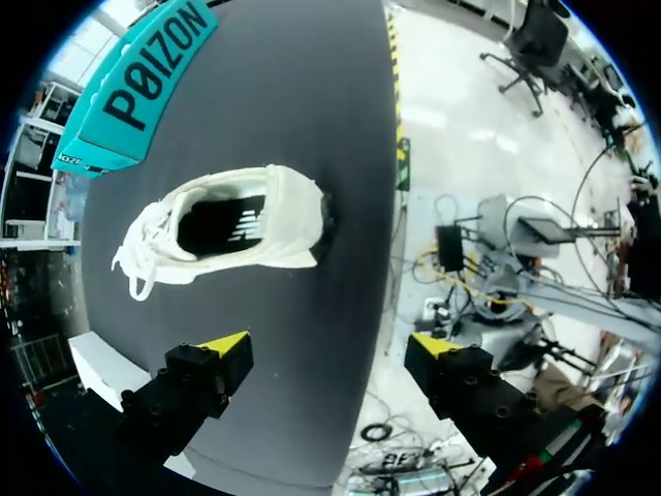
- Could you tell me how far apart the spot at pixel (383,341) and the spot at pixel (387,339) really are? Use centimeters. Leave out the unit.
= 2.2
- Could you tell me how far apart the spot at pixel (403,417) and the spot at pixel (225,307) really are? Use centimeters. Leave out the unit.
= 131.9
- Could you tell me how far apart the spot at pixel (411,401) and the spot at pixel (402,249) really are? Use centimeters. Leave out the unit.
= 88.8
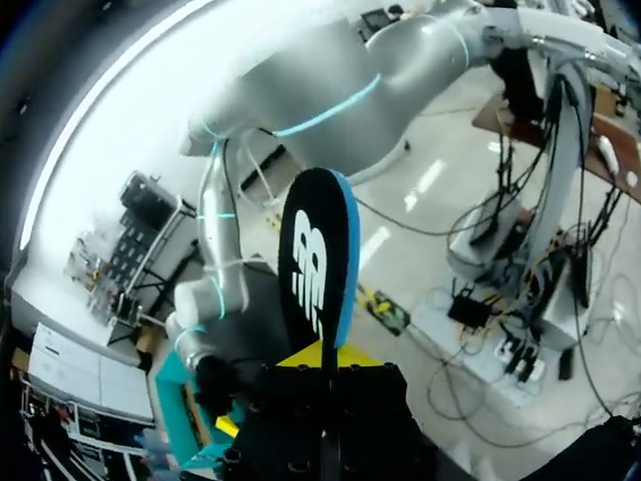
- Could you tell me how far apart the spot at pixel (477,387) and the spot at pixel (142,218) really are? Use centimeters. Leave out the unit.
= 311.4
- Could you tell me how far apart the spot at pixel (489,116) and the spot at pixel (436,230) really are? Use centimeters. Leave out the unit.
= 83.7
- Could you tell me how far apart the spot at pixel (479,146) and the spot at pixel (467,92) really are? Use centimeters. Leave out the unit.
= 111.5
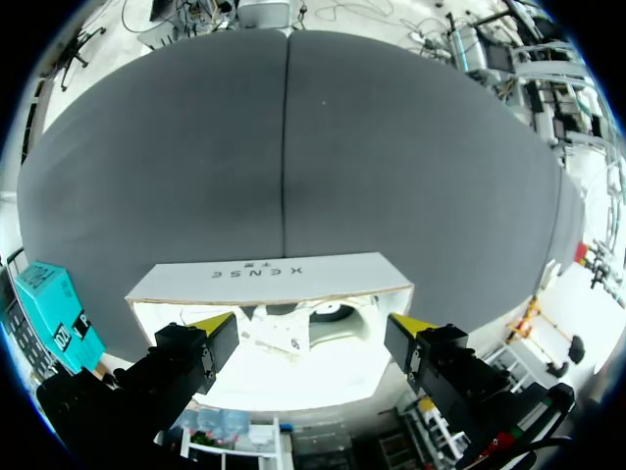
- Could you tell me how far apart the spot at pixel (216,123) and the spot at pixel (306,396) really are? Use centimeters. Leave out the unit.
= 49.7
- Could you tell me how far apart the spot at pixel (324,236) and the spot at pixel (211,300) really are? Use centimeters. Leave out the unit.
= 17.6
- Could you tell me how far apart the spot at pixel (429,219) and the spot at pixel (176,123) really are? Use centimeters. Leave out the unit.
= 42.7
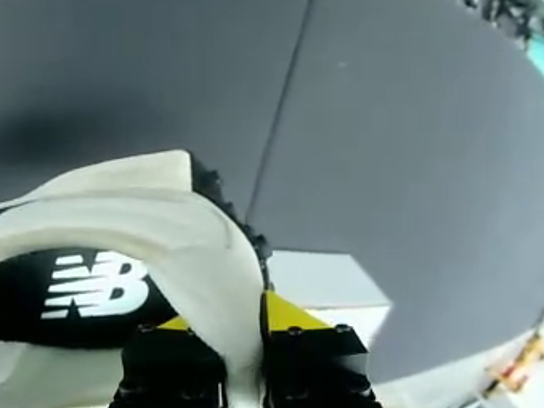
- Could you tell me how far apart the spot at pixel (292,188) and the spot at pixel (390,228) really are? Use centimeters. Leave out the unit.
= 16.4
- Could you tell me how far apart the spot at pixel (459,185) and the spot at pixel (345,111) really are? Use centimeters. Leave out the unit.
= 23.9
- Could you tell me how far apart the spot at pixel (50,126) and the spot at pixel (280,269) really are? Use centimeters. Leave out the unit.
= 27.8
